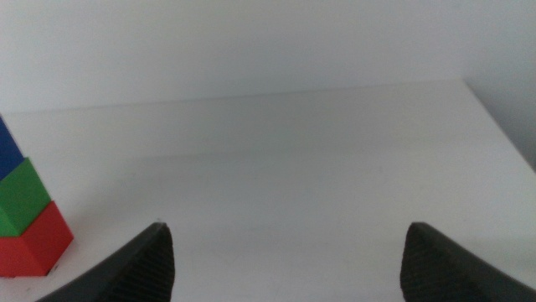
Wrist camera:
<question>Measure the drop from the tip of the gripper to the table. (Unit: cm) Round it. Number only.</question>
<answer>17</answer>
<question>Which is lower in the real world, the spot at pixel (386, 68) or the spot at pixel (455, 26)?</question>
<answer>spot at pixel (386, 68)</answer>
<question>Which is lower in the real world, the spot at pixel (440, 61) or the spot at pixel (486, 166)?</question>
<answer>spot at pixel (486, 166)</answer>
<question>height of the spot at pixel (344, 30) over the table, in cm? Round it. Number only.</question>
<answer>9</answer>
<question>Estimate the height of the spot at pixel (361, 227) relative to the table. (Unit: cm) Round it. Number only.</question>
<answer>0</answer>
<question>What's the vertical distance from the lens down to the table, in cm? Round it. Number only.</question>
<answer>26</answer>
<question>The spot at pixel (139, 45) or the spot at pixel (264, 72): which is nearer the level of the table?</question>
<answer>spot at pixel (264, 72)</answer>
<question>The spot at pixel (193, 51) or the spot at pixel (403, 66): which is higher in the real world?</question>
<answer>spot at pixel (193, 51)</answer>
